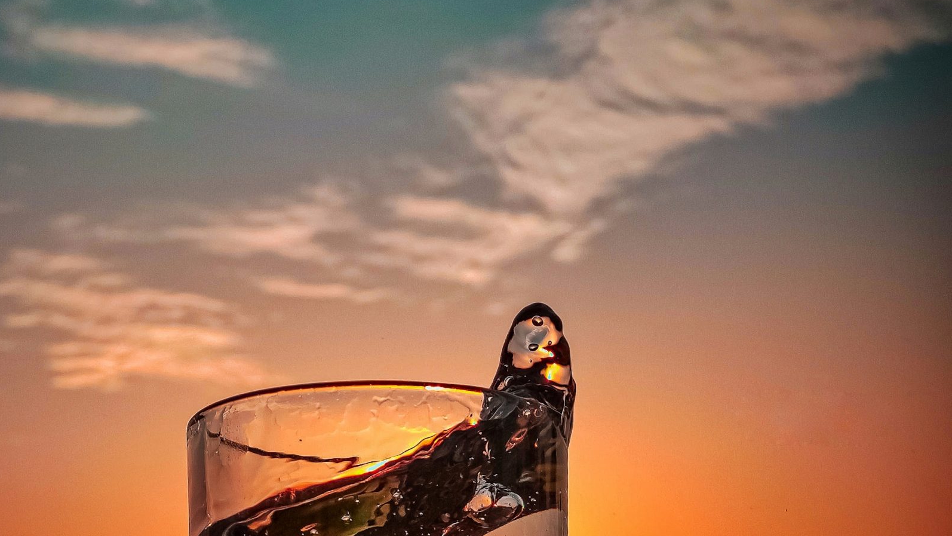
Question: Find the distance between the glass rim and the camera.
Answer: The photo places the glass rim at a depth of 29.3 cm.

Question: So how far away from us is the spot at (407, 419) in this picture?
Answer: The camera is separated from the spot at (407, 419) by 29.2 cm.

Question: Estimate the camera's range to the spot at (235, 450).
Answer: From the viewpoint of this photo, the spot at (235, 450) is 29.8 cm away.

Question: distance camera the spot at (308, 445)
Answer: Seen from the camera, the spot at (308, 445) lies at a depth of 29.3 cm.

Question: Can you tell how far the spot at (351, 420) is from the camera?
Answer: Along the camera's viewing axis, the spot at (351, 420) is 29.2 cm out.

